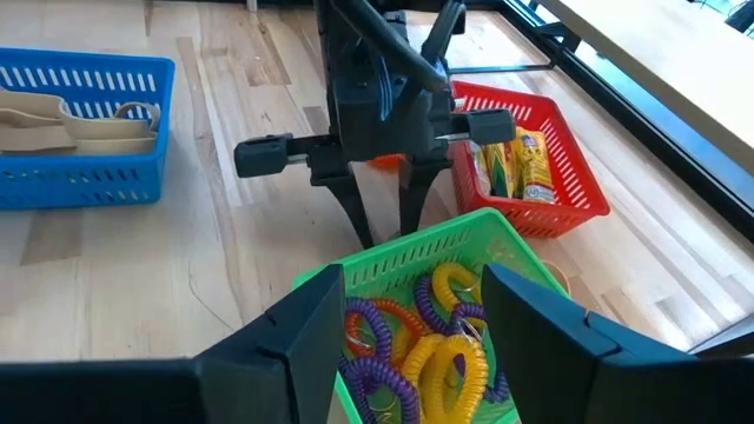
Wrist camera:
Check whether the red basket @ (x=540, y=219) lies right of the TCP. Yes
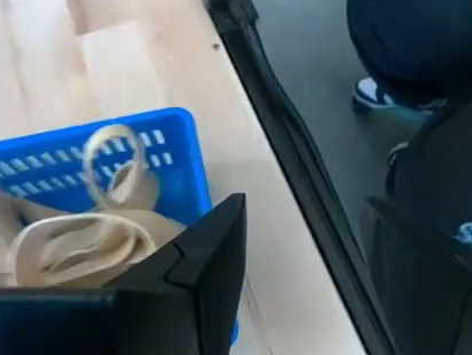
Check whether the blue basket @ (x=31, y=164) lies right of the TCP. No
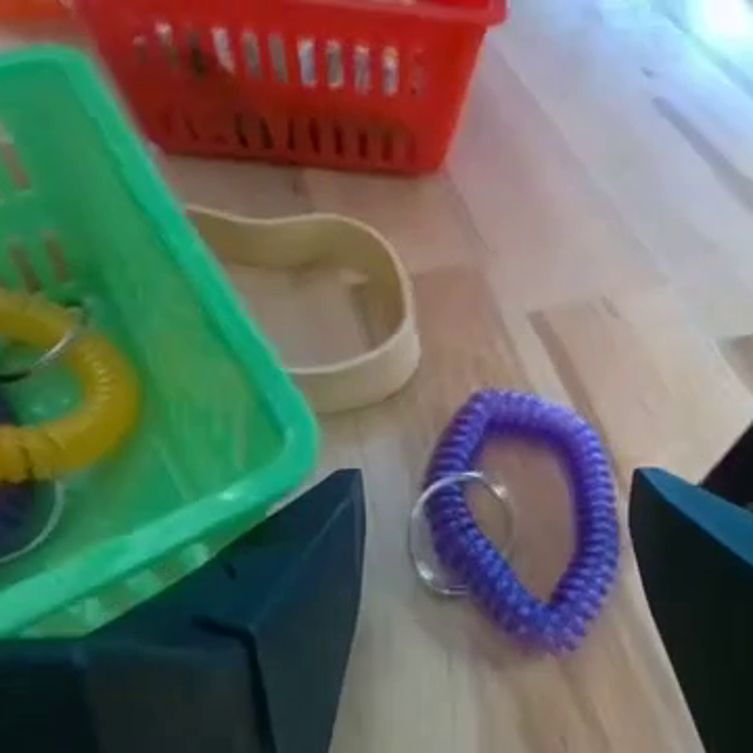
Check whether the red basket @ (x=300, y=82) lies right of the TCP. No
